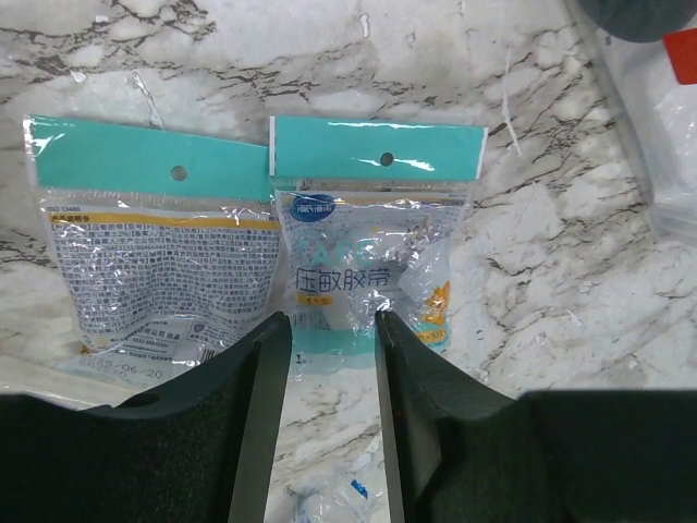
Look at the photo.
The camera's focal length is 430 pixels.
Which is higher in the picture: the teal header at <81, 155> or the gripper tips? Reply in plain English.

In the picture, the teal header at <81, 155> appears higher than the gripper tips.

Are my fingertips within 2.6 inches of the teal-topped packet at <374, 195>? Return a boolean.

true

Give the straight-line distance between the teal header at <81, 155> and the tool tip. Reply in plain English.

3.6 inches in a straight line.

